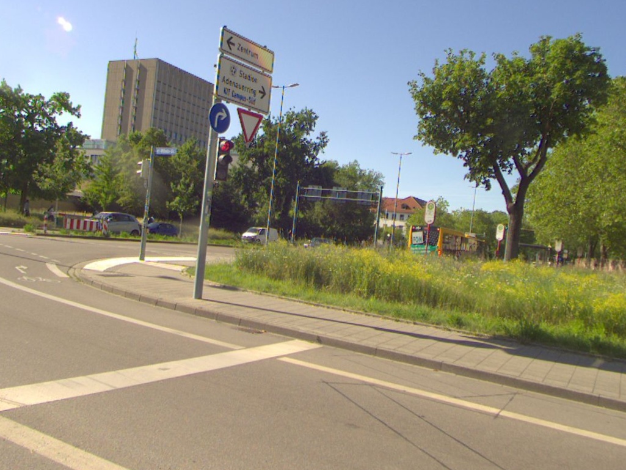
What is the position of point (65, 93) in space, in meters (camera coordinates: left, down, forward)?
(22.59, -12.36, 53.49)

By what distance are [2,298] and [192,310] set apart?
323 centimetres

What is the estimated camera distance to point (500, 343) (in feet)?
36.1

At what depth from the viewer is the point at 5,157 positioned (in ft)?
158

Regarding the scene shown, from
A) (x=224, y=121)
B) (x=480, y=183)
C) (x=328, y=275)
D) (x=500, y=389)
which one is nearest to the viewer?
(x=500, y=389)

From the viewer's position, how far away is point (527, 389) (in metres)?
8.26

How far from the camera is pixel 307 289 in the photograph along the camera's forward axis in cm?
1437

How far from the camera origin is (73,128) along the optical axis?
177ft

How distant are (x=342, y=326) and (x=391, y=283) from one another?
3.52 meters

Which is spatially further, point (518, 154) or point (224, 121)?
point (518, 154)

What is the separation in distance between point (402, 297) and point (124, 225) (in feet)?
86.9

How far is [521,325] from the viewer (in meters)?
11.8

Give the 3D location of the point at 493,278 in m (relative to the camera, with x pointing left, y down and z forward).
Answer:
(-4.83, 1.13, 16.67)

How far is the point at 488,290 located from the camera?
45.6 ft

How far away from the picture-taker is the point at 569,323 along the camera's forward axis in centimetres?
1233

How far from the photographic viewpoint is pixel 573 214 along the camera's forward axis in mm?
53482

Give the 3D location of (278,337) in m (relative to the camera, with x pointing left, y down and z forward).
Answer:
(0.57, 1.59, 9.67)

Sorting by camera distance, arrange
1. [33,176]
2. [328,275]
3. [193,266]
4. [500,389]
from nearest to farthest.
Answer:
1. [500,389]
2. [328,275]
3. [193,266]
4. [33,176]

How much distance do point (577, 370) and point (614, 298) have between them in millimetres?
4935

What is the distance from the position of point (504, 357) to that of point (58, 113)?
52.5 m

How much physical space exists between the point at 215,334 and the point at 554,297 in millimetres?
7379

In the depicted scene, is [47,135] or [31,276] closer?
[31,276]

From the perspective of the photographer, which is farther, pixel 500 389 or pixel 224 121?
pixel 224 121
